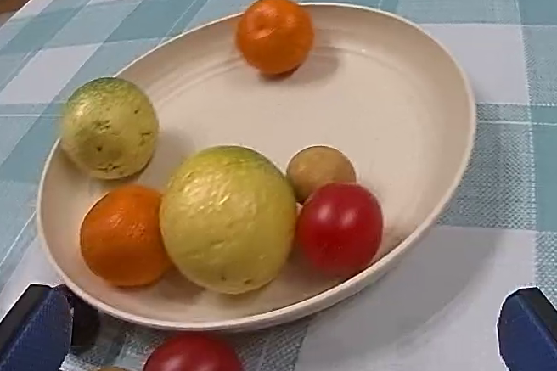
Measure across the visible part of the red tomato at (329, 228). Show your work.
Actual span ≈ 3.0 cm
Endpoints: (295, 226), (383, 232)
Span in pixels = √((383 − 295)² + (232 − 226)²) = 88 px
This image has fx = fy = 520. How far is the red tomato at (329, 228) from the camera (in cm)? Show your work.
Distance = focal length × actual span ÷ span in pixels = 520 × 3.0 ÷ 88 = 17.7 cm
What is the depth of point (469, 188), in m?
0.209
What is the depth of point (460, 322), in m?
0.167
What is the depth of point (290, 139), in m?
0.253
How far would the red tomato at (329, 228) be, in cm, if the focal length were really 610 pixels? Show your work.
Distance = focal length × actual span ÷ span in pixels = 610 × 3.0 ÷ 88 = 20.8 cm
